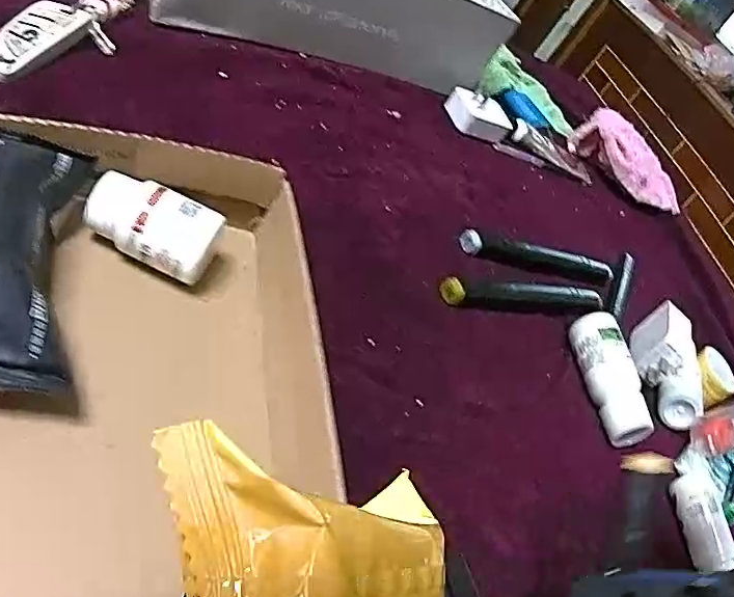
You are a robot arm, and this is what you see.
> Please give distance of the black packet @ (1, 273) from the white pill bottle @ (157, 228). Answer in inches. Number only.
2.9
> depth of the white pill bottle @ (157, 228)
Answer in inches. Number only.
10.1
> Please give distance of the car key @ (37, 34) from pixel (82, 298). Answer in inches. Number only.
8.2
